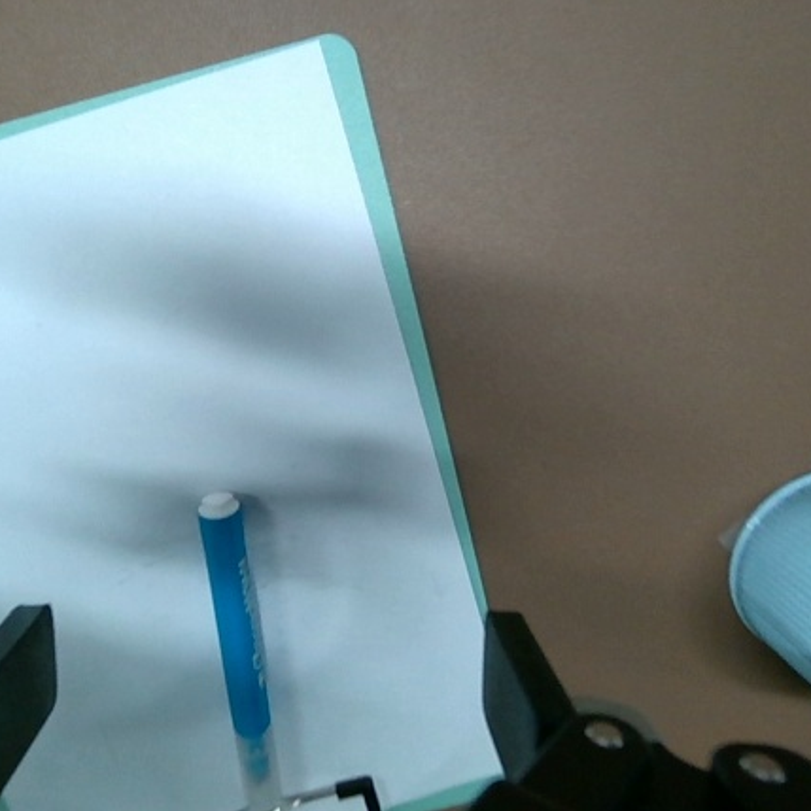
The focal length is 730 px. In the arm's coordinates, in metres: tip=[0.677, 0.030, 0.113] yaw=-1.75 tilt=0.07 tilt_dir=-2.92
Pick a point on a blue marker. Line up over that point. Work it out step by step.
Blue marker: pixel (220, 518)
Where the gripper would land: (285, 467)
Error right in the image ~ -0.024 m
Error up in the image ~ -0.014 m
Image right, in the arm's axes = (cos(yaw), sin(yaw)) = (cos(-1.75), sin(-1.75)) = (-0.178, -0.984)
Image up, in the arm's axes = (-sin(yaw), cos(yaw)) = (0.984, -0.178)
Move = error right * image right + error up * image up = -0.024 * (-0.178, -0.984) + (-0.014) * (0.984, -0.178) = (-0.010, 0.026) m
Target = tip + move = (0.677, 0.030) + (-0.010, 0.026) = (0.667, 0.056) m
Distance to move = sqrt((-0.010)**2 + 0.026**2) = 0.028 m
Lined up to begin with (within 0.02 m)? 0.028 >= 0.02, so no
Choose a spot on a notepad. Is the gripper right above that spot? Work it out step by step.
Notepad: pixel (78, 320)
Where the gripper would land: (285, 467)
Error right in the image ~ -0.073 m
Error up in the image ~ 0.057 m
Image right, in the arm's axes = (cos(yaw), sin(yaw)) = (cos(-1.75), sin(-1.75)) = (-0.178, -0.984)
Image up, in the arm's axes = (-sin(yaw), cos(yaw)) = (0.984, -0.178)
Move = error right * image right + error up * image up = -0.073 * (-0.178, -0.984) + 0.057 * (0.984, -0.178) = (0.069, 0.062) m
Target = tip + move = (0.677, 0.030) + (0.069, 0.062) = (0.746, 0.092) m
Distance to move = sqrt(0.069**2 + 0.062**2) = 0.093 m
Lined up (within 0.02 m)? 0.093 >= 0.02, so no
